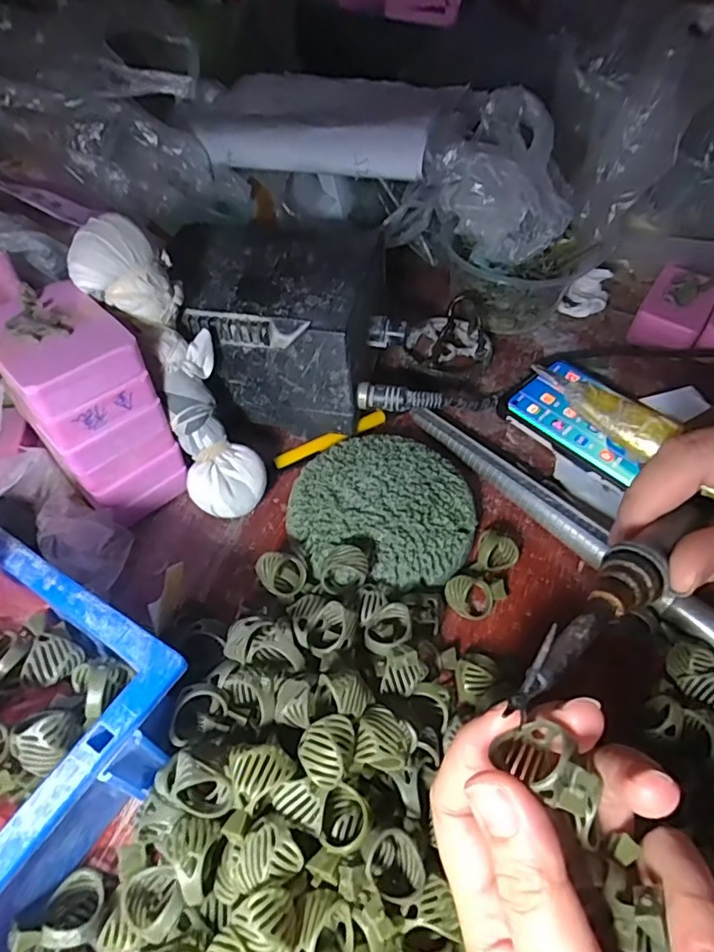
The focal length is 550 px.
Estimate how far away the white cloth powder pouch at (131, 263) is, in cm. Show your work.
Opposite edges: (72, 239), (181, 300)
Physical size ≈ 6.5 cm
Size in pixels = √((181 − 72)² + (300 − 239)²) = 125 px
Depth = focal length × physical size / size in pixels = 550 × 6.5 / 125 = 28.6 cm
